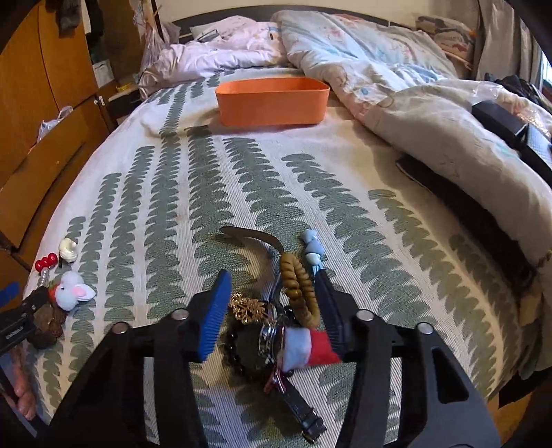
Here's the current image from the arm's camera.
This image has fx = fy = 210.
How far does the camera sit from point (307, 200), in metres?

0.216

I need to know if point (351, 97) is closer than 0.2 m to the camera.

No

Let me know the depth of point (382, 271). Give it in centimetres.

16.6

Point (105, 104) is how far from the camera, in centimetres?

108.3

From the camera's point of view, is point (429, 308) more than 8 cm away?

Yes

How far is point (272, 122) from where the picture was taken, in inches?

13.1

